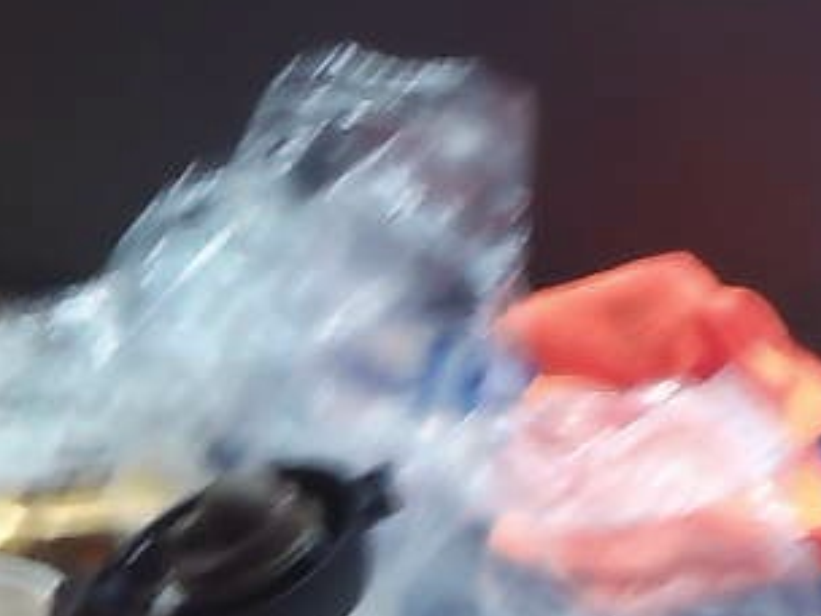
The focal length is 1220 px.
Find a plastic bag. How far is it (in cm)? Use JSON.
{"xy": [284, 306], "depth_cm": 55.0}
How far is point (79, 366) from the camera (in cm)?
60.4
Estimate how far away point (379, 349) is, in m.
0.561
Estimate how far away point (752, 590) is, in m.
0.462
